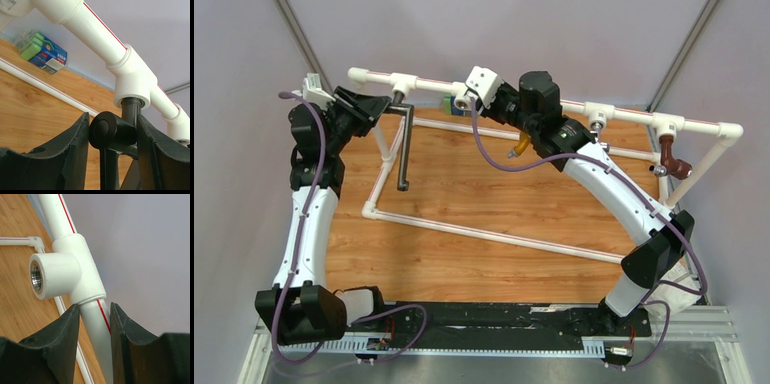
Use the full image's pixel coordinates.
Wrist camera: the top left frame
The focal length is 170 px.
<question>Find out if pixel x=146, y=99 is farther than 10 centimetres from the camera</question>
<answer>yes</answer>
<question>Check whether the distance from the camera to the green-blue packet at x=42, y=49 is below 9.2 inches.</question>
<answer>no</answer>
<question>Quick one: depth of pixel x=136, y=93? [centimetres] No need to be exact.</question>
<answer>approx. 16 centimetres</answer>
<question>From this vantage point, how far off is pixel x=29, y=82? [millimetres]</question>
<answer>approx. 538 millimetres</answer>
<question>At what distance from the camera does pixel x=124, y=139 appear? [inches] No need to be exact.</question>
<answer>approx. 5 inches</answer>
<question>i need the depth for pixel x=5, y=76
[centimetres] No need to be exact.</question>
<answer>approx. 50 centimetres</answer>
